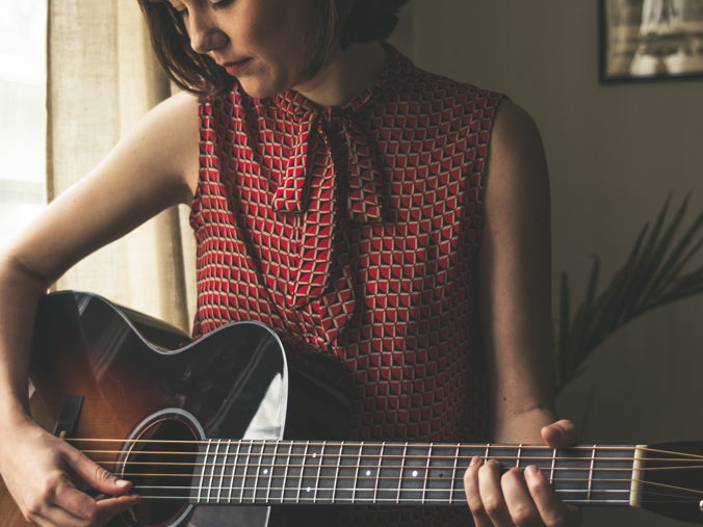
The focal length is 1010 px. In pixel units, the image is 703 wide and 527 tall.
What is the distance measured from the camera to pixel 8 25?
1637 mm

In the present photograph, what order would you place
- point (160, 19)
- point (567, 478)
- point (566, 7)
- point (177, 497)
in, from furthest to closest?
point (566, 7)
point (160, 19)
point (177, 497)
point (567, 478)

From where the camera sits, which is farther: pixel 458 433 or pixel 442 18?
pixel 442 18

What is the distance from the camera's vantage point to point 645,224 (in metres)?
2.36

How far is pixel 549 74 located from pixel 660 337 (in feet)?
2.34

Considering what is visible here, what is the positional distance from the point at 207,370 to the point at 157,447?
107 mm

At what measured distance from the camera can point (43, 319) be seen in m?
1.33

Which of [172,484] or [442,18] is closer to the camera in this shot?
[172,484]

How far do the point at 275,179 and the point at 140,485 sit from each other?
407mm

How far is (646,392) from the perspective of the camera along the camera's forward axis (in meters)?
2.46

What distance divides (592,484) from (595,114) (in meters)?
1.75

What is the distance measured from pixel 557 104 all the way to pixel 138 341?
5.29 feet

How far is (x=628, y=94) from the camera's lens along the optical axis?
8.14 ft

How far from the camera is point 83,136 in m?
1.49

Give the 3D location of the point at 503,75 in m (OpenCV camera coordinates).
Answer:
(0.39, -0.49, 2.61)

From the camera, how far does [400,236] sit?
3.94 ft

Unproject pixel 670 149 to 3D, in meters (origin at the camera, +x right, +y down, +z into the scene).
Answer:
(0.77, -0.28, 2.45)

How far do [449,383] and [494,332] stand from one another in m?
0.08

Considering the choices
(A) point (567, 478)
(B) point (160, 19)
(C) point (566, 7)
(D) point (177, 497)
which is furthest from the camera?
(C) point (566, 7)

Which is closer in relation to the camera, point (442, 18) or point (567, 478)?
point (567, 478)

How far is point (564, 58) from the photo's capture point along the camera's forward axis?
254cm

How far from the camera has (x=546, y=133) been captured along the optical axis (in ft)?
8.38

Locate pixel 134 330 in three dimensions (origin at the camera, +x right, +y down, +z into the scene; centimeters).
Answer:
(-27, 8, 124)
